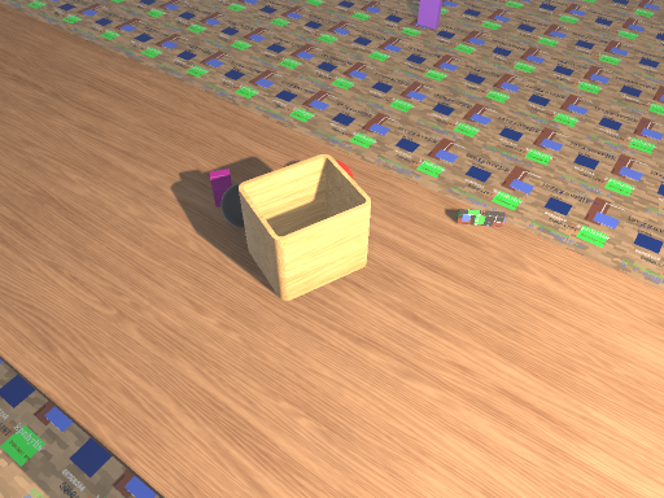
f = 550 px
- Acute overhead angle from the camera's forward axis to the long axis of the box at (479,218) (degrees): 84
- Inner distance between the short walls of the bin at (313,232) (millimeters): 124
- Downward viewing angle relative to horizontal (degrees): 47
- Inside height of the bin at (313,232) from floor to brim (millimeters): 109
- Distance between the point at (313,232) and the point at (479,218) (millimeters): 283
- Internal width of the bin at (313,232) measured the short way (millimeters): 107
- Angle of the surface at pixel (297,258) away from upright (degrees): 0
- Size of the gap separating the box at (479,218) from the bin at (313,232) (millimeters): 155
